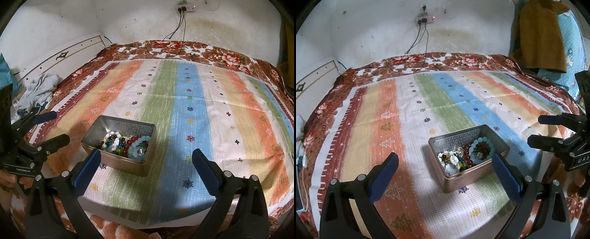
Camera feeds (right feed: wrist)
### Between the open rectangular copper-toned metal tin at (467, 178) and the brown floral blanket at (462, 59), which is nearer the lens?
The open rectangular copper-toned metal tin

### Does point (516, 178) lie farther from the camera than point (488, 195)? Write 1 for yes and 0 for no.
0

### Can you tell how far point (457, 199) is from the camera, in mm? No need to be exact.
180 millimeters

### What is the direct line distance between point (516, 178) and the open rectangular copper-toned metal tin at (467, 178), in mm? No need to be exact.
130 millimeters

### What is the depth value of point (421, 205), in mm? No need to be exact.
164 millimeters

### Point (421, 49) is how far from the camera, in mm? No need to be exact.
990 millimeters

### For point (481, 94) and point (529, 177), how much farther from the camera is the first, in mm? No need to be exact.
475 millimeters

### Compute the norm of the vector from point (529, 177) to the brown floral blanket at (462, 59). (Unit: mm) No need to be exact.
1126 millimeters

